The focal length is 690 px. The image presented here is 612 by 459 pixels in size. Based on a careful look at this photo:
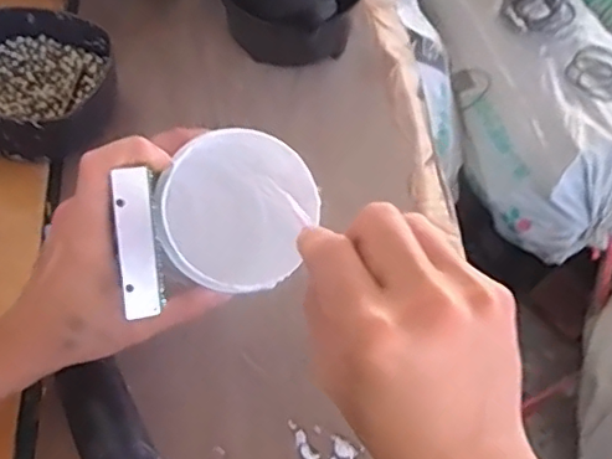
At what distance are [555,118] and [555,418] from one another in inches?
21.21

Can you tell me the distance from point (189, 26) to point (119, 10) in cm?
6.7

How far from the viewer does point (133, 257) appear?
1.193ft

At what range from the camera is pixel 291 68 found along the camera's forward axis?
2.057ft

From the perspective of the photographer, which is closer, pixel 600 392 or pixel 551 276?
pixel 600 392

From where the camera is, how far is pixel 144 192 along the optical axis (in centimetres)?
35.9

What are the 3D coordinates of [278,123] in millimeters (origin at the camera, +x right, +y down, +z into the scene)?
(-24, -89, 585)

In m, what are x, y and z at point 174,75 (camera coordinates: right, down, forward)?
(-0.115, -0.133, 0.597)

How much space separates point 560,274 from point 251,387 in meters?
1.116

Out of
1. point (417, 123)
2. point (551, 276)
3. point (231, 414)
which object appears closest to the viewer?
point (231, 414)

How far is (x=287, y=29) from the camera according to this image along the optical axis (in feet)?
1.855

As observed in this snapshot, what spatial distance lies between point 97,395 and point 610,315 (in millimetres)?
1098

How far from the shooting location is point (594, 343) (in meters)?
1.268

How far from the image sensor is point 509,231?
1276mm

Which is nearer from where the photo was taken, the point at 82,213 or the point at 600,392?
the point at 82,213

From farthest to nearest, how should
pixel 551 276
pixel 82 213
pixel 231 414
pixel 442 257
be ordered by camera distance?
1. pixel 551 276
2. pixel 231 414
3. pixel 82 213
4. pixel 442 257

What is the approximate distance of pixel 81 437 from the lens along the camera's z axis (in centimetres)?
38.8

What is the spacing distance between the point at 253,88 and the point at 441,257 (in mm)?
363

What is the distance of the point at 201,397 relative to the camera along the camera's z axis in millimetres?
453

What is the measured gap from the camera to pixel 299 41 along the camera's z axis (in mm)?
571

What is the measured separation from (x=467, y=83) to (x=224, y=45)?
0.856m

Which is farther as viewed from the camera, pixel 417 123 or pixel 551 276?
pixel 551 276

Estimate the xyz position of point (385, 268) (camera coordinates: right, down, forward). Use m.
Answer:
(0.031, 0.016, 0.277)
